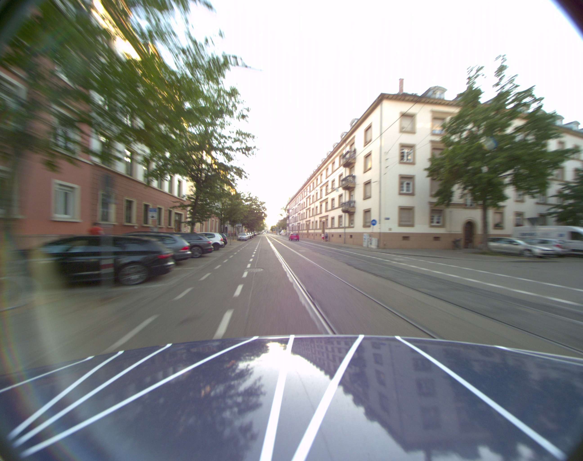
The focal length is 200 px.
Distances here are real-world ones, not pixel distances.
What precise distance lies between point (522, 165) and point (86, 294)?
25978 millimetres

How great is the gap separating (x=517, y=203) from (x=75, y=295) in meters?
36.4

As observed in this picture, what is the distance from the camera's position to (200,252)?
12155 millimetres

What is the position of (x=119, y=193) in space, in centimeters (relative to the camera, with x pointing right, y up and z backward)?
(-1158, 263, -1370)

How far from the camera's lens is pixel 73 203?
34.4 ft

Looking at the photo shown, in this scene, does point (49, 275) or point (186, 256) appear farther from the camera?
point (186, 256)

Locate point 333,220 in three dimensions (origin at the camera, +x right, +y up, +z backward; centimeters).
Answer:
(707, 201, -3508)

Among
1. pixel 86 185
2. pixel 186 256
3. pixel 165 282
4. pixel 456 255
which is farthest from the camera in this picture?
pixel 456 255

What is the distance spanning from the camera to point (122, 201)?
1399 cm

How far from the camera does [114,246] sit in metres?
5.91

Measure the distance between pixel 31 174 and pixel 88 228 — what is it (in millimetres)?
3613

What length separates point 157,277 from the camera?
6.29 m

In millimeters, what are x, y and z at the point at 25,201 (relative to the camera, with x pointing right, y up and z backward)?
(-10889, 1287, -8342)

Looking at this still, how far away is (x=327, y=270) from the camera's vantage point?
882 centimetres

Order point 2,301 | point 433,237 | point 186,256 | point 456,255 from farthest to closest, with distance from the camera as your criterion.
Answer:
1. point 433,237
2. point 456,255
3. point 186,256
4. point 2,301

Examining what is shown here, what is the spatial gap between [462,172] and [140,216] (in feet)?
79.8

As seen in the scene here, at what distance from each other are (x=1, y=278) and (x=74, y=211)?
9.06 metres

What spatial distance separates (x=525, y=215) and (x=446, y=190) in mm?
17234

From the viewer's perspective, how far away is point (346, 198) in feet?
95.8

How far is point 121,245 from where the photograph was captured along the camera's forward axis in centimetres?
599

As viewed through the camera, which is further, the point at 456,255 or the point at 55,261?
the point at 456,255

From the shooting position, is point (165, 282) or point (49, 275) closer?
point (49, 275)

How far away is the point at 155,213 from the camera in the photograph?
13.6m
